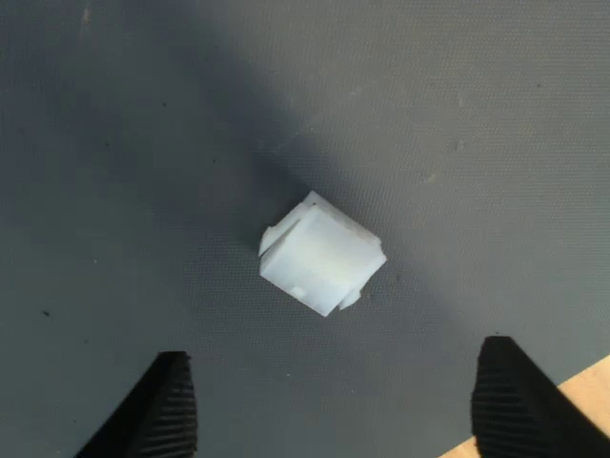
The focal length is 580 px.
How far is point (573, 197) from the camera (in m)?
0.157
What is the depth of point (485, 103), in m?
0.145
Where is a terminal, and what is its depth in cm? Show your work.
Pixel: (323, 254)
Edge pixels: (275, 225), (362, 288)
Span in pixels = sqrt((362 - 275)**2 + (288 - 225)**2) = 107 px
Physical span ~ 2.8 cm
Distance from the camera = focal length * physical span / span in pixels = 580 * 2.8 / 107 = 15.2 cm
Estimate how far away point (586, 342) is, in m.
0.178
